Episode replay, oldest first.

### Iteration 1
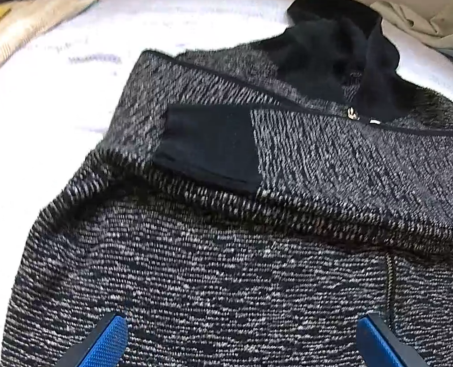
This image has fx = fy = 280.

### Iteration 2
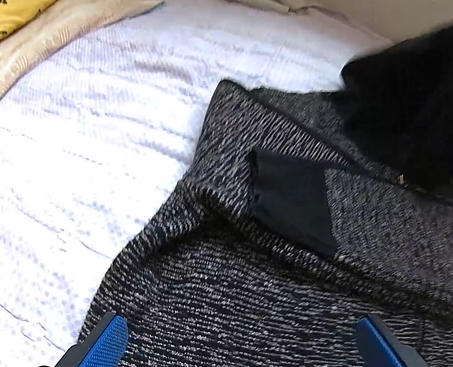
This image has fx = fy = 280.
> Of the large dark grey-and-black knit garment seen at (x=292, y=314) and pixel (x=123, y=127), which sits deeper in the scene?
pixel (x=123, y=127)
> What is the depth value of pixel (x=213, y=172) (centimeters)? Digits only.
21
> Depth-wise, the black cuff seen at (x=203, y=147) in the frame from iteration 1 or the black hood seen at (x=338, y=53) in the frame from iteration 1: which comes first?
black cuff
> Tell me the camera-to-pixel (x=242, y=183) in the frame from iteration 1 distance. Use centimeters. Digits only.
18
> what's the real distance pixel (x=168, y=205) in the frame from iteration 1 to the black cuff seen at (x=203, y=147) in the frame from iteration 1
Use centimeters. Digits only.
5
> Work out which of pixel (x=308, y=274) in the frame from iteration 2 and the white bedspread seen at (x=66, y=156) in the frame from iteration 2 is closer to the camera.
pixel (x=308, y=274) in the frame from iteration 2
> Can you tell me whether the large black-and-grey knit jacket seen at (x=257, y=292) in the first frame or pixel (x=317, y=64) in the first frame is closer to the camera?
large black-and-grey knit jacket seen at (x=257, y=292) in the first frame
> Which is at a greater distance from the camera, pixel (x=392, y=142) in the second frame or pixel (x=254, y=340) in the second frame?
pixel (x=392, y=142) in the second frame
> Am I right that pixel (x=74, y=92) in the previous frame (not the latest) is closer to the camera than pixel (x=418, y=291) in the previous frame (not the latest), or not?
No.
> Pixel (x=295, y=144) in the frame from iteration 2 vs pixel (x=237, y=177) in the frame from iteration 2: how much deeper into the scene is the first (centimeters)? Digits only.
5
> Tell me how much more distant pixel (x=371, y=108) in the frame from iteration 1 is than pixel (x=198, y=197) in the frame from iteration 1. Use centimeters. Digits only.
12
